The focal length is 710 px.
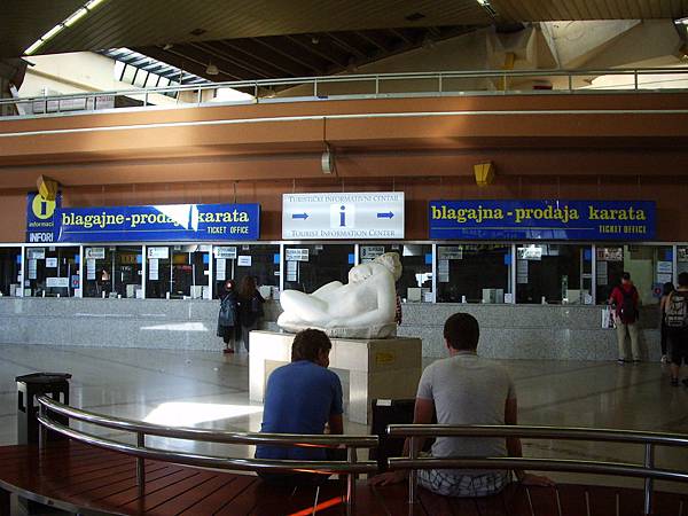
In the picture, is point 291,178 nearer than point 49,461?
No

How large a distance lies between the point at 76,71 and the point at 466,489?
2690 cm

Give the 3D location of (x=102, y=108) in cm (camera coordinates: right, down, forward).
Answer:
(-500, -310, 1470)

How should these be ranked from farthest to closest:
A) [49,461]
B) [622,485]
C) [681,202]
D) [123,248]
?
[123,248] > [681,202] > [622,485] > [49,461]

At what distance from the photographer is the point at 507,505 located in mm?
3373

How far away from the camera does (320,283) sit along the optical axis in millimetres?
14602

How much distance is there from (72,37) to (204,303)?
20.4ft

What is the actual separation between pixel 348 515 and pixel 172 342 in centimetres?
1237

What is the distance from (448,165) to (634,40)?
684 centimetres

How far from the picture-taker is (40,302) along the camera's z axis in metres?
15.9

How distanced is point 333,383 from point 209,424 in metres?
3.60

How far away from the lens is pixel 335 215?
14078 millimetres

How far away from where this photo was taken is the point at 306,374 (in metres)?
3.95

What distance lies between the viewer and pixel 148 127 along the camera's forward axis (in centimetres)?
1382

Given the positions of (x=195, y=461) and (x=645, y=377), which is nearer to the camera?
(x=195, y=461)

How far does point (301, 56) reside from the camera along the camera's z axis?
2088cm

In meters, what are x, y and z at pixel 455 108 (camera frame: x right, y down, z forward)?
(1.95, -2.62, 12.41)

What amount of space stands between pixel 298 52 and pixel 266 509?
1849 centimetres

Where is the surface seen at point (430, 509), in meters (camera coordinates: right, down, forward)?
(0.41, 1.18, 3.33)

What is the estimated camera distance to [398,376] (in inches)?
311

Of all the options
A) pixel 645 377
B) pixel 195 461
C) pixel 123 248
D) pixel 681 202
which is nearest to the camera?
pixel 195 461

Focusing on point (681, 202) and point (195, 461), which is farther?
point (681, 202)

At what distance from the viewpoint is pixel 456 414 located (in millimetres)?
3426
